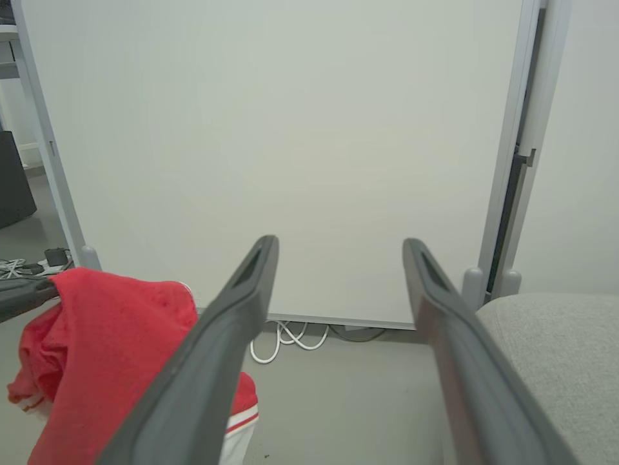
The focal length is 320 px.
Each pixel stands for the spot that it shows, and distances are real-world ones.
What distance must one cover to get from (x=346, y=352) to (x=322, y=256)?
262 millimetres

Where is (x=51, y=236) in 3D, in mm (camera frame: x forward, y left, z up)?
(1681, 1293, -18)

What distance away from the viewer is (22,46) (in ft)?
2.266

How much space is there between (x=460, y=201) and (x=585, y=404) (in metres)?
0.442

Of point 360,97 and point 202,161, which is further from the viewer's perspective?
point 202,161

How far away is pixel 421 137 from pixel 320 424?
0.597 metres

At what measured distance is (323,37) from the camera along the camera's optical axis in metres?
0.562

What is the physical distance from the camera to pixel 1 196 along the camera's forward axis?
1.787m

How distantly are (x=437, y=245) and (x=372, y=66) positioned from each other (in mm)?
383

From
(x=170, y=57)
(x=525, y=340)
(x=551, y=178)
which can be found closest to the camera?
(x=525, y=340)

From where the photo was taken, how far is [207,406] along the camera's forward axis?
6.4 centimetres

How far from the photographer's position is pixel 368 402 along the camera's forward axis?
660mm

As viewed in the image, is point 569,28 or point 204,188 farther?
point 204,188

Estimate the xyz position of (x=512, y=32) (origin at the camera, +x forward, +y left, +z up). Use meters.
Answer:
(0.491, -0.343, 0.340)

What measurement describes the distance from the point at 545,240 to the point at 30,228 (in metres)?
2.294

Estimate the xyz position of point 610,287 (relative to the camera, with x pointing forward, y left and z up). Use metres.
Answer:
(0.613, -0.659, -0.122)

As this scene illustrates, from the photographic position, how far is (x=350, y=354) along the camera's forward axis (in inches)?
30.84

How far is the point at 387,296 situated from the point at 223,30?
64.7 centimetres

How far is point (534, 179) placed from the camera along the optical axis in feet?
1.872

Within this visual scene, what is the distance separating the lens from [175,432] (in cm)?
5.7

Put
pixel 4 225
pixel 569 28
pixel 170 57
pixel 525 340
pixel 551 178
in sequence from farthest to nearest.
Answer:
1. pixel 4 225
2. pixel 170 57
3. pixel 551 178
4. pixel 569 28
5. pixel 525 340

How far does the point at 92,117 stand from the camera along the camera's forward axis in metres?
0.722
